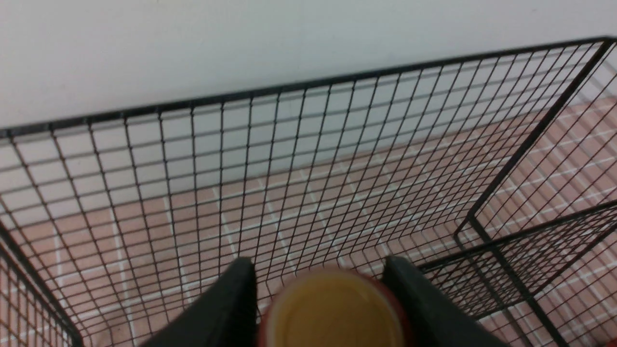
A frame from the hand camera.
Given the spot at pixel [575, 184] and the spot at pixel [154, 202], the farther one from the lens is the spot at pixel [575, 184].
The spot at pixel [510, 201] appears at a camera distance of 0.528m.
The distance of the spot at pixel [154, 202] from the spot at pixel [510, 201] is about 0.410m.
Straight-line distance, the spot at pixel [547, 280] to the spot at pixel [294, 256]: 0.267m.
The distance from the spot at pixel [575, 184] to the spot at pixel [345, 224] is 0.319m.
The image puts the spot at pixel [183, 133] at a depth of 0.393m.
